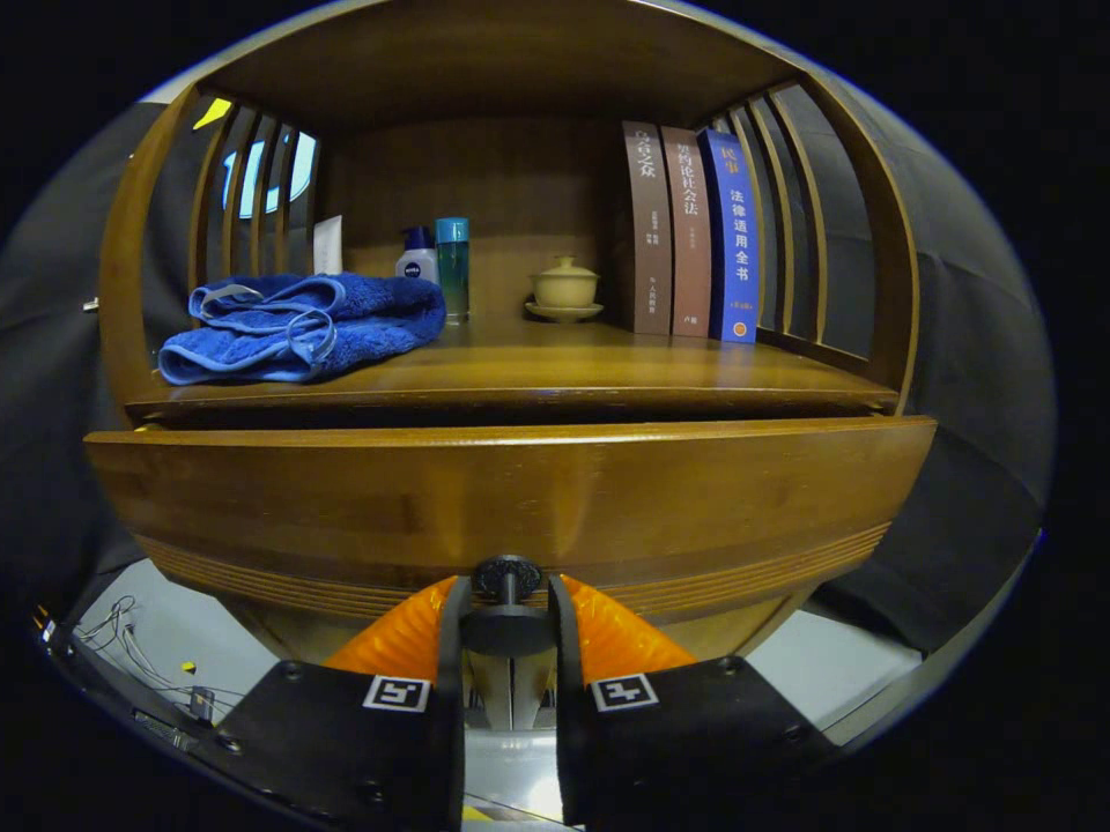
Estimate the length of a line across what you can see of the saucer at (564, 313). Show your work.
True size: about 7.5 cm
Edges: (529, 311), (599, 312)
Size in the image = sqrt((599 - 529)^2 + (312 - 311)^2) = 70 px
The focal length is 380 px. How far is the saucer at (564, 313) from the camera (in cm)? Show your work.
Distance from the camera = focal length * true size / size in the image = 380 * 7.5 / 70 = 40.7 cm
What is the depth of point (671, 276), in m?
0.302
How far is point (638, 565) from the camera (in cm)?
14.2
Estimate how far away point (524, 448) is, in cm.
12.1
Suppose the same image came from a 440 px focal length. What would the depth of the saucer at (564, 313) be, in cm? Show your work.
Distance from the camera = focal length * true size / size in the image = 440 * 7.5 / 70 = 47.1 cm
